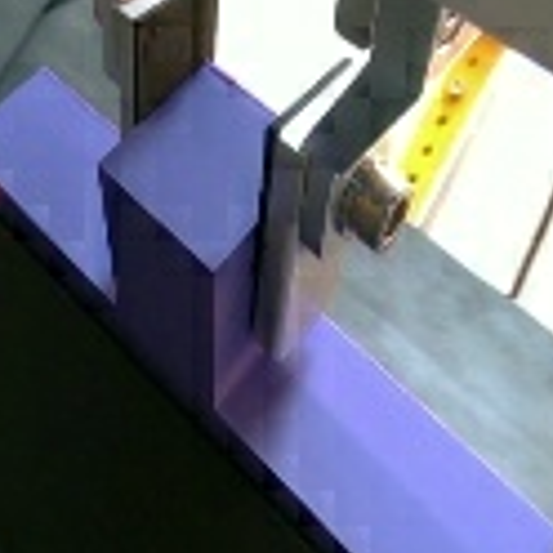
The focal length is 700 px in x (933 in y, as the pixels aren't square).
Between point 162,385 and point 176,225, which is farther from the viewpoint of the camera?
point 162,385

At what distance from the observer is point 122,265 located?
0.468 ft

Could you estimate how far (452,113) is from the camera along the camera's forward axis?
1.850 ft

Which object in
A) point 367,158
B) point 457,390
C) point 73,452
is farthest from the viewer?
point 457,390

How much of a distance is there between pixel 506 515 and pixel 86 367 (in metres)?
0.092

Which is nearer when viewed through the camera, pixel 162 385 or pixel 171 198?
pixel 171 198

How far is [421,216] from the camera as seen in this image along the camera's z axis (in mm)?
574

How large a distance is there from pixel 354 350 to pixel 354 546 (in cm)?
3.5

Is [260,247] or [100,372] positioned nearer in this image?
[260,247]

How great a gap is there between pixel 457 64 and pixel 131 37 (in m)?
0.481

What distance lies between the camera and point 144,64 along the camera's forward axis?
5.25 inches

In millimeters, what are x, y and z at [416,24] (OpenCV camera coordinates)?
(19, -26, 103)

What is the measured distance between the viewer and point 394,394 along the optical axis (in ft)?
0.495

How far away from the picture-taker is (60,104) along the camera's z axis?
0.188 metres

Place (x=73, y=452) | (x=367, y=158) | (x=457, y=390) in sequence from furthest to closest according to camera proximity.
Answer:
1. (x=457, y=390)
2. (x=73, y=452)
3. (x=367, y=158)

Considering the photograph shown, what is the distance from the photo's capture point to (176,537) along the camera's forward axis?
5.69 inches

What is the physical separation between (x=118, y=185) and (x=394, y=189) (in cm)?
5.0

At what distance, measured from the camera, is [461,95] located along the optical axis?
56.4cm

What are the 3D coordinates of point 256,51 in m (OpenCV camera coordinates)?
(-0.020, -0.145, 0.629)

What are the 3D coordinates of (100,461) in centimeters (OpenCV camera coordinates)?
(-4.0, 3.1, 15.3)

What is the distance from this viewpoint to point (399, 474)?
0.465ft

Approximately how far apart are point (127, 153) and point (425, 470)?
0.247 ft
